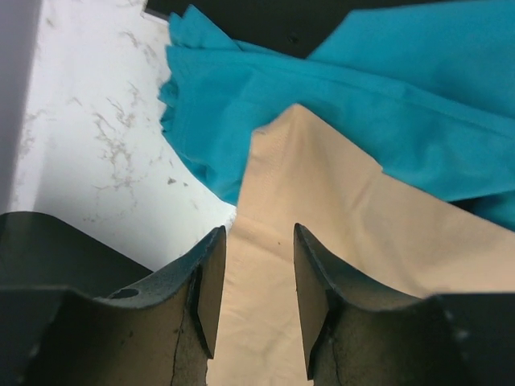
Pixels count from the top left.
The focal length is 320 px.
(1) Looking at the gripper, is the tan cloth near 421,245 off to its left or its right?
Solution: Right.
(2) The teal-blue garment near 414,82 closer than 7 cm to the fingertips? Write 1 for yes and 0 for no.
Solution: 0
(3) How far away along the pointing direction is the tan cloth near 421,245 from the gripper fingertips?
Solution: 3.7 cm.
